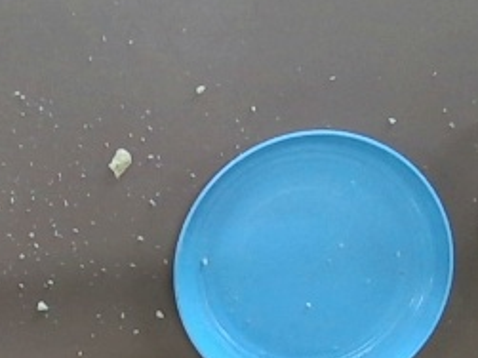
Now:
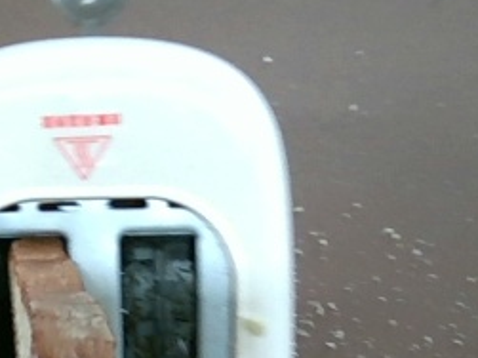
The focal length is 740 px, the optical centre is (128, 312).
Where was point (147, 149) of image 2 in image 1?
out of view
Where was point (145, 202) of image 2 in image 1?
out of view
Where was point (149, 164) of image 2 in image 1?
out of view
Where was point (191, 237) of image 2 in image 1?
out of view
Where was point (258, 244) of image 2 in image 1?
out of view
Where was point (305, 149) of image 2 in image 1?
out of view
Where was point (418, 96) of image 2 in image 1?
out of view
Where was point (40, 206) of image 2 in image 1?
out of view
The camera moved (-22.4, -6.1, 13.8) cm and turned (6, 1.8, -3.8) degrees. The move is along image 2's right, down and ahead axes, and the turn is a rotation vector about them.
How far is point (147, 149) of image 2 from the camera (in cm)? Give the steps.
Same point in image 1: out of view, so can't triangulate
Depth ≈ 22.7 cm
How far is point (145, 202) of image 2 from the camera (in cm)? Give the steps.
Same point in image 1: out of view, so can't triangulate
Depth ≈ 23.4 cm
